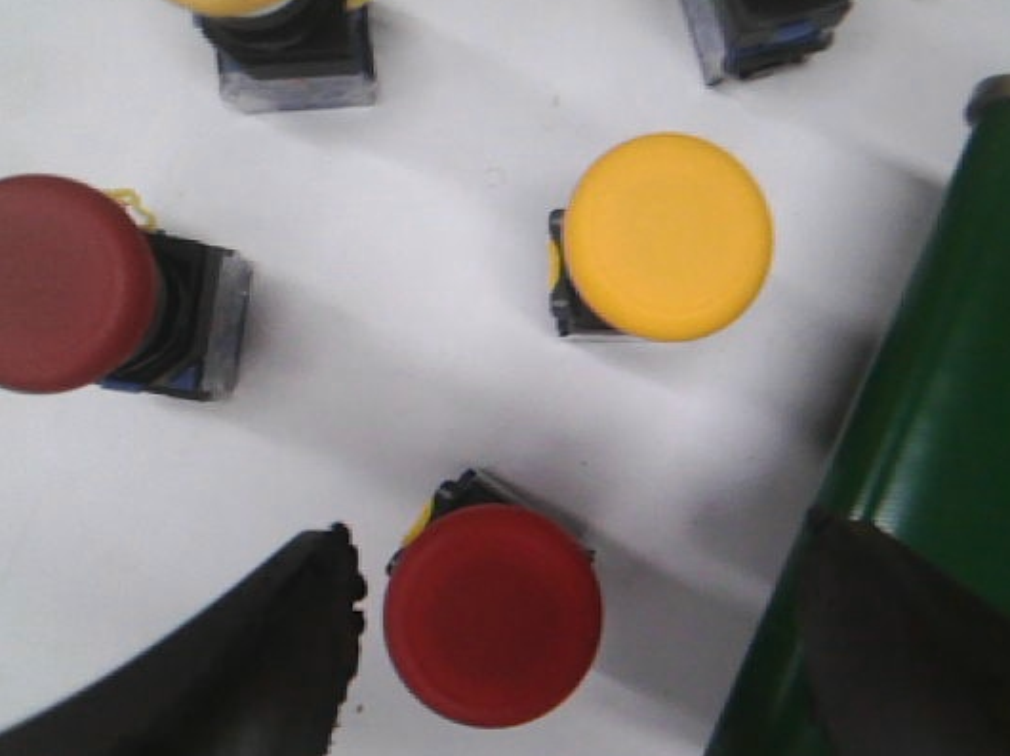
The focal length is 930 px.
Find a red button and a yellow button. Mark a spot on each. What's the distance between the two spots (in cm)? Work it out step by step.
Red button: pixel (61, 269), depth ≈ 16.0 cm
Yellow button: pixel (666, 223), depth ≈ 16.8 cm
Gap in the image plane ≈ 10.4 cm
Depth gap = 16.8 - 16.0 = 0.8 cm
Straight-line distance = √(gap in the image plane² + depth gap²) = √(10.4² + 0.8²) = 10.4 cm
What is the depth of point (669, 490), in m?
0.241
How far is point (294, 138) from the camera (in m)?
0.239
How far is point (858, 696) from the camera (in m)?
0.100
